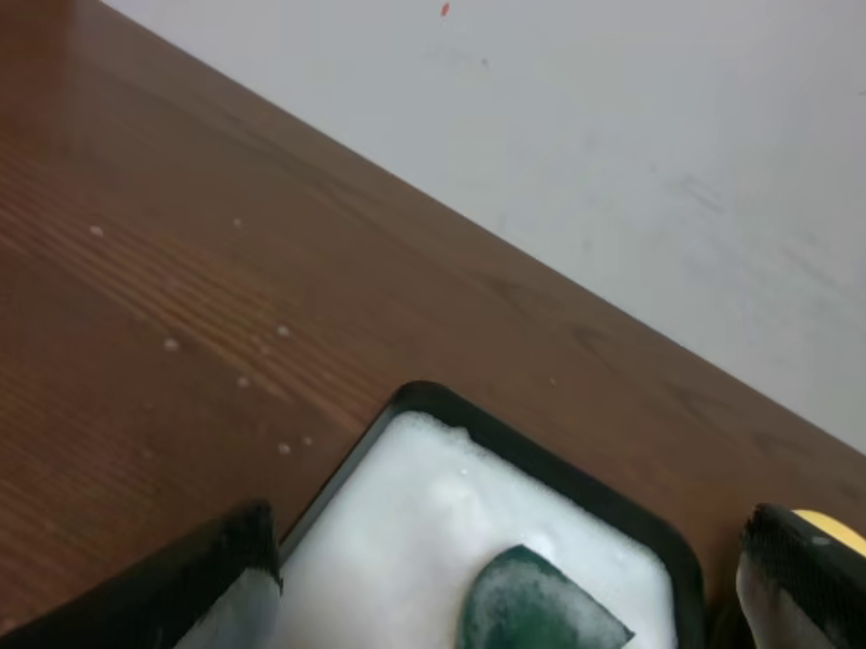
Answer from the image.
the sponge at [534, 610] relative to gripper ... right: 1 centimeter, down: 14 centimeters, forward: 10 centimeters
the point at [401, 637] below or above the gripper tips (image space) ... below
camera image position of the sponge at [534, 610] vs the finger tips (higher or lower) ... lower
